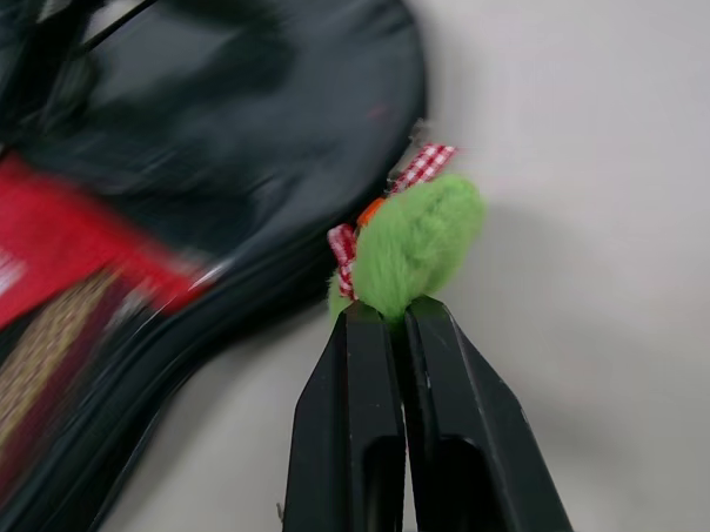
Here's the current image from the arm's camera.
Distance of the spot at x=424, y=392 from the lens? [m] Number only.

0.067

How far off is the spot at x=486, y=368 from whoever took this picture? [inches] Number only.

2.8

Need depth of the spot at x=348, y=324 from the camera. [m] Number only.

0.079

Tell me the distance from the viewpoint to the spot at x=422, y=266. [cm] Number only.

9.1

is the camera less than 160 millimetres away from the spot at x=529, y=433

Yep.

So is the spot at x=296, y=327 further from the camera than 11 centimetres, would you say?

Yep.

